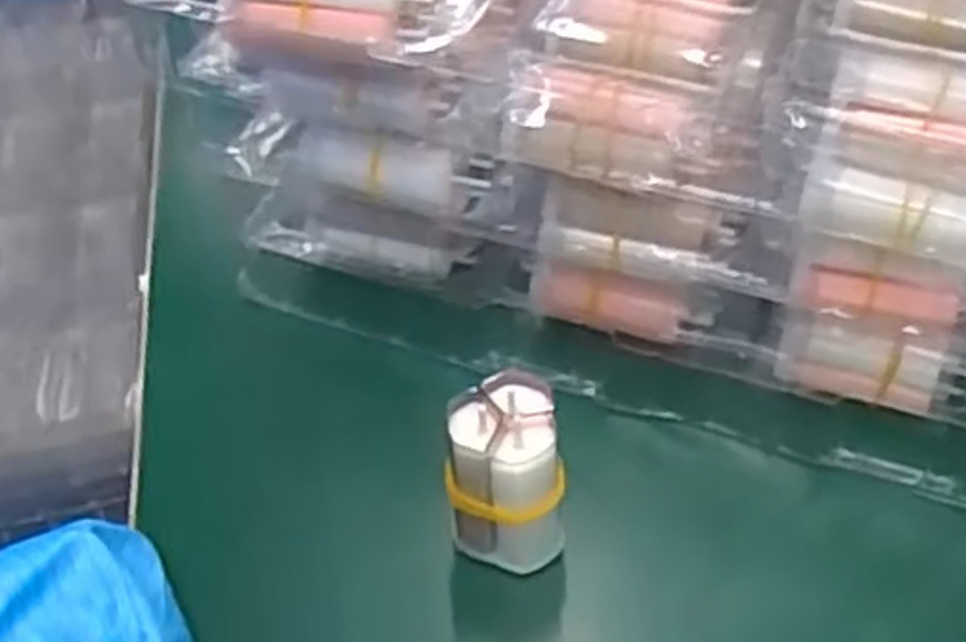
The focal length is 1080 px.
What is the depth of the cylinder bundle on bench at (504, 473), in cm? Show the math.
Edges: (507, 370), (507, 573)
Actual size ≈ 6.7 cm
Size in the image = 573 - 370 = 203 px
Depth = focal length · actual size / size in the image = 1080 · 6.7 / 203 = 35.6 cm
